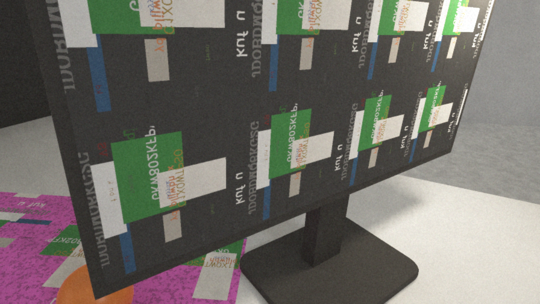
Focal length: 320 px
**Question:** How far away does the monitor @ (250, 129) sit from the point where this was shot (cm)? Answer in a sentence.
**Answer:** Its depth is about 28.3 centimetres.

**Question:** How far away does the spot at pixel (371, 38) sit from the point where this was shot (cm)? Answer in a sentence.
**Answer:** Its depth is about 33.7 centimetres.

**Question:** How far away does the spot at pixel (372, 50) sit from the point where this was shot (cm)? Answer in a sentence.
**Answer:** Its depth is about 34.5 centimetres.

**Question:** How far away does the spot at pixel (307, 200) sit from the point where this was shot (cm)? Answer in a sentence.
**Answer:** Its depth is about 36.9 centimetres.

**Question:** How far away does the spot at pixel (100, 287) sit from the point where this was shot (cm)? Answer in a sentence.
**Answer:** Its depth is about 25.0 centimetres.

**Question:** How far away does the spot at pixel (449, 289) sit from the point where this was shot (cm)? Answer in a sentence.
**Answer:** Its depth is about 43.7 centimetres.

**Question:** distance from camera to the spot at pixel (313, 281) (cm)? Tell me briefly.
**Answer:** 42.4 centimetres from the camera.

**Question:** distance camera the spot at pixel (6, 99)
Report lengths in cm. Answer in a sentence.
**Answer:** The depth is 89.7 centimetres.

